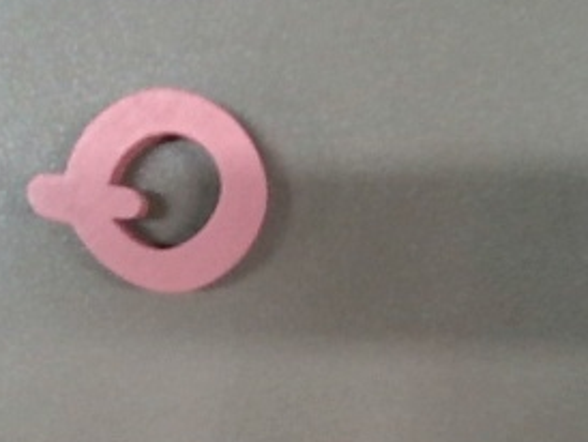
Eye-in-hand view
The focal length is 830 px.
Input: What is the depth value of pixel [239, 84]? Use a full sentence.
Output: The camera sees pixel [239, 84] at a depth of 0.143 m.
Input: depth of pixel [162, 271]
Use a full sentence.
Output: Measured from the camera, pixel [162, 271] is 0.136 m away.
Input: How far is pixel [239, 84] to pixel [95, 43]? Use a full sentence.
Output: The straight-line distance between pixel [239, 84] and pixel [95, 43] is 0.025 m.
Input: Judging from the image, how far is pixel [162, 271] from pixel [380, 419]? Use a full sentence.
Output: Pixel [380, 419] lies at a distance from pixel [162, 271] of about 0.046 m.
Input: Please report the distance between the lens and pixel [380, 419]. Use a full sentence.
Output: From the viewpoint of this photo, pixel [380, 419] is 0.144 m away.
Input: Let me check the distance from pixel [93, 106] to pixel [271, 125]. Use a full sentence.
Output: The Euclidean distance from pixel [93, 106] to pixel [271, 125] measures 0.030 m.
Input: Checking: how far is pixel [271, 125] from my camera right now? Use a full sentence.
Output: Pixel [271, 125] appears at a camera distance of 0.143 m.
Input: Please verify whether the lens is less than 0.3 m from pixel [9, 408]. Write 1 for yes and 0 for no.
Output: 1
